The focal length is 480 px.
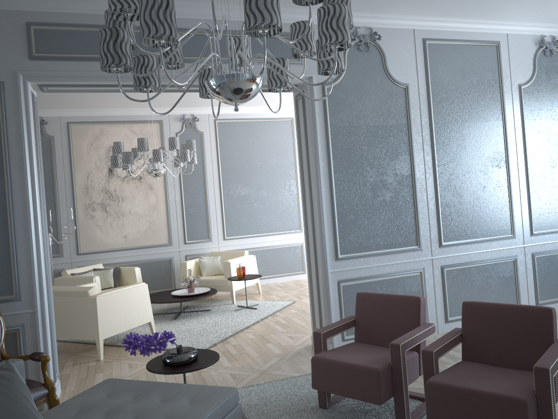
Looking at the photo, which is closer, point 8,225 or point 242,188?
point 8,225

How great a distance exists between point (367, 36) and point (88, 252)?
4775 millimetres

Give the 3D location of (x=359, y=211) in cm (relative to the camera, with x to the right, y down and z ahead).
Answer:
(66, 9, 400)

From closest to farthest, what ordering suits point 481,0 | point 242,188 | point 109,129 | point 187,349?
point 187,349
point 481,0
point 109,129
point 242,188

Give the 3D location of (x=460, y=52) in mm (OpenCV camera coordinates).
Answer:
(1642, -1345, 4366)

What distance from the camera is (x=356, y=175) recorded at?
13.1ft

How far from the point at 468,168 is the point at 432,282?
1.08 metres

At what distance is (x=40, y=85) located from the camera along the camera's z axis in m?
3.34

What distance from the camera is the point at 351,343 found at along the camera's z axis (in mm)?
2996

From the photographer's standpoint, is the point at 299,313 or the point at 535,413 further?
the point at 299,313

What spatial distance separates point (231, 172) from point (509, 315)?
17.6ft

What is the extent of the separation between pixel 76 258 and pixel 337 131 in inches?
175

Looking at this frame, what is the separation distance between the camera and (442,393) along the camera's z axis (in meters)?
2.21

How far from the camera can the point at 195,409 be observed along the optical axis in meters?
2.12

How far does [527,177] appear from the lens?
4.57m

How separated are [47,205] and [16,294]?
372cm

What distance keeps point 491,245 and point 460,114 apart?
1230 mm

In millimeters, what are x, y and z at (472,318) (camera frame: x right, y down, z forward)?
(1042, 633, 2599)

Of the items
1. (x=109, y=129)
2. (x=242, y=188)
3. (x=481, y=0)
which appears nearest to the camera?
(x=481, y=0)

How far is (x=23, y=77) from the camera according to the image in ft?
10.6

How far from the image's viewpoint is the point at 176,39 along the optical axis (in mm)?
1535

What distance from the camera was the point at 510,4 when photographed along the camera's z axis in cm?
403

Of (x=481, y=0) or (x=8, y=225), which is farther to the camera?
(x=481, y=0)
